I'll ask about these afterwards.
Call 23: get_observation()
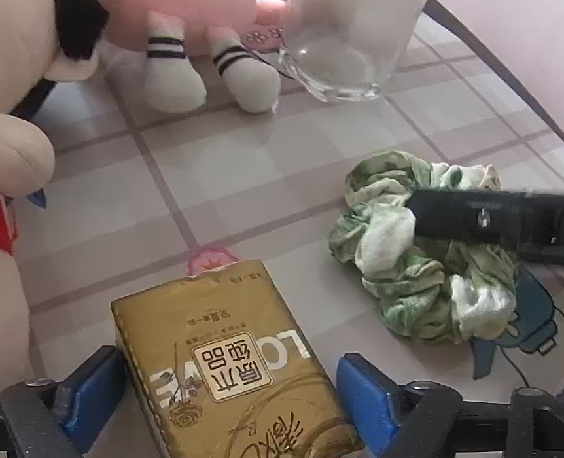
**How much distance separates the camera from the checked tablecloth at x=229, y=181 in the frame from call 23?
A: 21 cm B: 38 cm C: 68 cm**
A

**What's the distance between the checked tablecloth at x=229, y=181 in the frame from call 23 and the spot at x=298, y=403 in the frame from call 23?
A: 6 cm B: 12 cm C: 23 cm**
B

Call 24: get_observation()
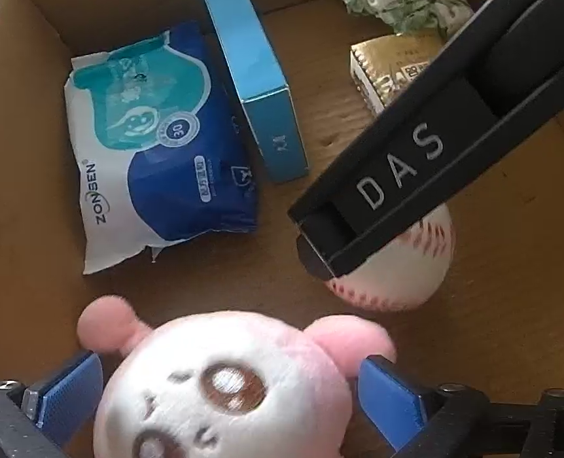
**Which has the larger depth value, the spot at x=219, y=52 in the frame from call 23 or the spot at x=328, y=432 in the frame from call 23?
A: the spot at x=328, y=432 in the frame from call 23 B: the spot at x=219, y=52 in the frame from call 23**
B

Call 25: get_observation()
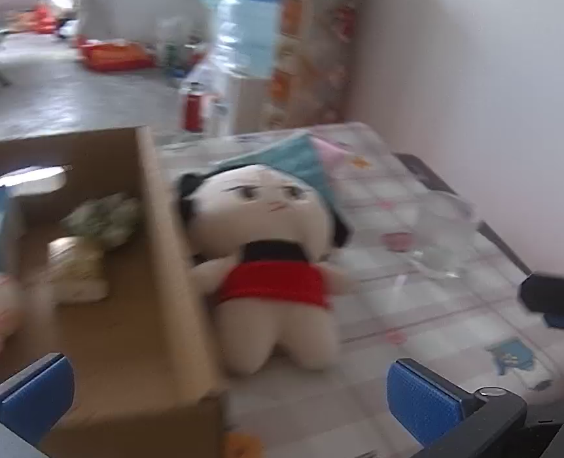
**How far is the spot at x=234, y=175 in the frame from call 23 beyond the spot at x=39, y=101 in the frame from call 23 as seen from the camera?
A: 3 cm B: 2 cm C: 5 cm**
A

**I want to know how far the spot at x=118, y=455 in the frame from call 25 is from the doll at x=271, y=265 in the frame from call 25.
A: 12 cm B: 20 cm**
B

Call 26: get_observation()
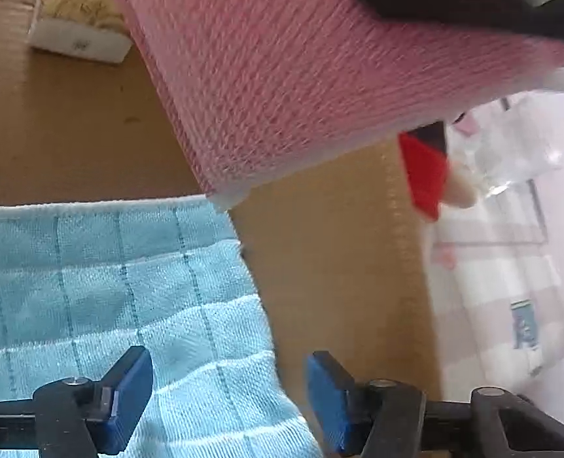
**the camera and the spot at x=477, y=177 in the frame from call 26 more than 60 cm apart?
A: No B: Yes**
A

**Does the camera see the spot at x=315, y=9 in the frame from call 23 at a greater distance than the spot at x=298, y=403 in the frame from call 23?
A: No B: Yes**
B

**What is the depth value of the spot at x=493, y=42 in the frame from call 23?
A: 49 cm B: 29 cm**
A

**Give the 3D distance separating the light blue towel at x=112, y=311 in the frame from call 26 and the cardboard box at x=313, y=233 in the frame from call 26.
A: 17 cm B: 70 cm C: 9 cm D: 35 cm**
C

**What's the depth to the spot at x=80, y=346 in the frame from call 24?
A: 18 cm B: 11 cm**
A

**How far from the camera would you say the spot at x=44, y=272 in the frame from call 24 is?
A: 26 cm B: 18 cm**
B

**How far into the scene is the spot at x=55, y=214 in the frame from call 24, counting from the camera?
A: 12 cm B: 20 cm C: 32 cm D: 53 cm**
B

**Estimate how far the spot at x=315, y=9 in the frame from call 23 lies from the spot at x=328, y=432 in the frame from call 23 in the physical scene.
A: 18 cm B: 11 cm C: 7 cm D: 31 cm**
A

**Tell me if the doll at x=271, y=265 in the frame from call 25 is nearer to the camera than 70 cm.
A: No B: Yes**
B

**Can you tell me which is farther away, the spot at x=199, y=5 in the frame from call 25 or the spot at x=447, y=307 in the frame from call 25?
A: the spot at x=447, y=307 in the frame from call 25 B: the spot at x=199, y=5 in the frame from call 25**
B

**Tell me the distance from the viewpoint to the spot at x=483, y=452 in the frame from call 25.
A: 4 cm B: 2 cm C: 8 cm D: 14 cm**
C

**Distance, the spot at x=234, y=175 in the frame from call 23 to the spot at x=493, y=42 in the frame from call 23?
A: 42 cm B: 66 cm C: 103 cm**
A

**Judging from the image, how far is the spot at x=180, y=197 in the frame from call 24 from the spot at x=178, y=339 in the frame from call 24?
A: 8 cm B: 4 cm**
A

